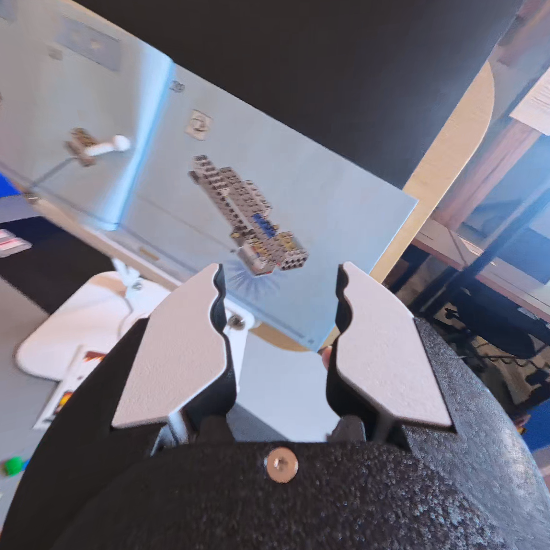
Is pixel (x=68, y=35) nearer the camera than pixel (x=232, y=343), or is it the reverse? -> pixel (x=68, y=35)
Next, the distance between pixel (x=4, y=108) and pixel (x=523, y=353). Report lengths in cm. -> 222.8
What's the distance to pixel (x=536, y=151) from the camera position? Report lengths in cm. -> 268.1
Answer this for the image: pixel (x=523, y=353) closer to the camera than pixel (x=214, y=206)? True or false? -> False
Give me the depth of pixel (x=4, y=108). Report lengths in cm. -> 20.7
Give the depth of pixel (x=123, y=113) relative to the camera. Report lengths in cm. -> 18.5
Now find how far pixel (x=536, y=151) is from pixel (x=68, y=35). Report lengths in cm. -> 395.5
